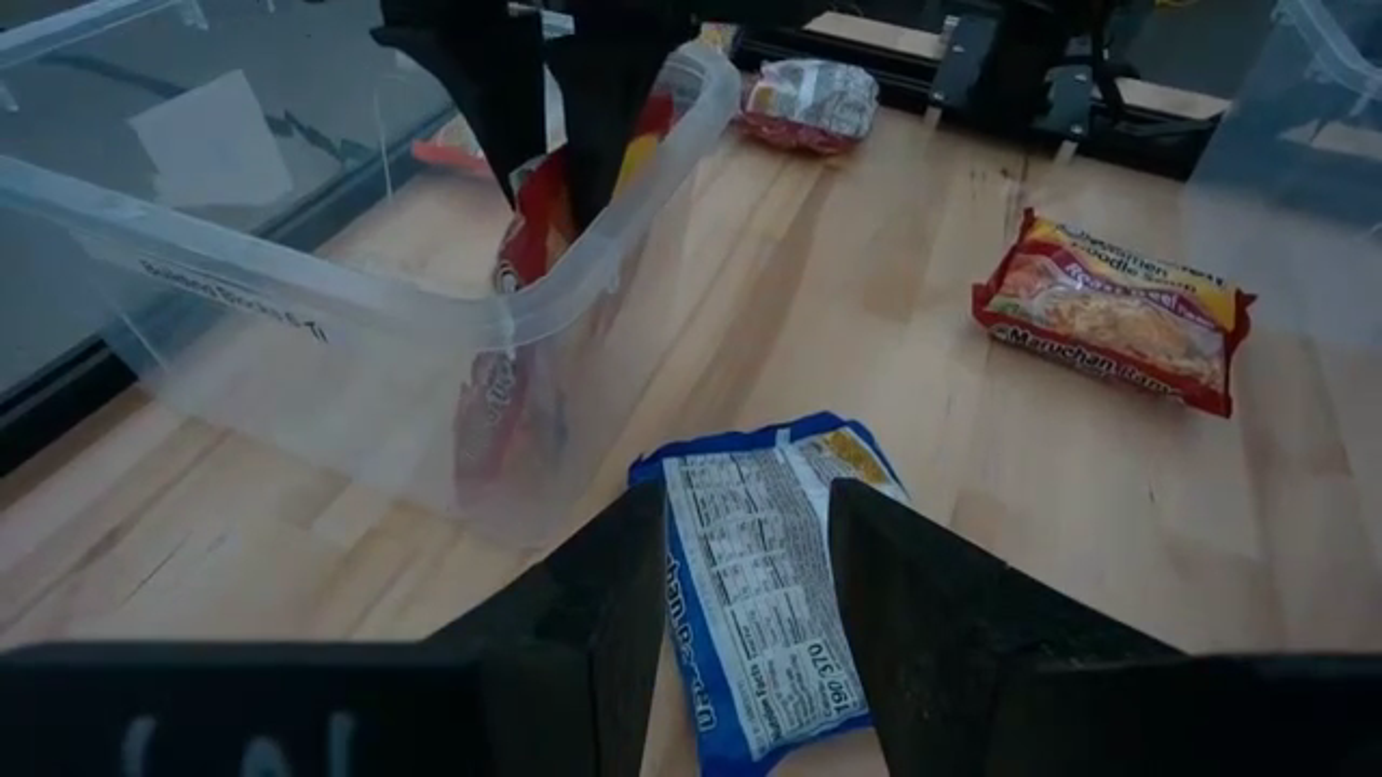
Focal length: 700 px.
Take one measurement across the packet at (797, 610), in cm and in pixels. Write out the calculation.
Real size ≈ 12.8 cm
Edges: (753, 432), (829, 735)
Size in pixels = sqrt((829 - 753)^2 + (735 - 432)^2) = 312 px
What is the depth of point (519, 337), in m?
0.174
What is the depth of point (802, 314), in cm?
40.7
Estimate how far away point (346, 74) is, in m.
0.382
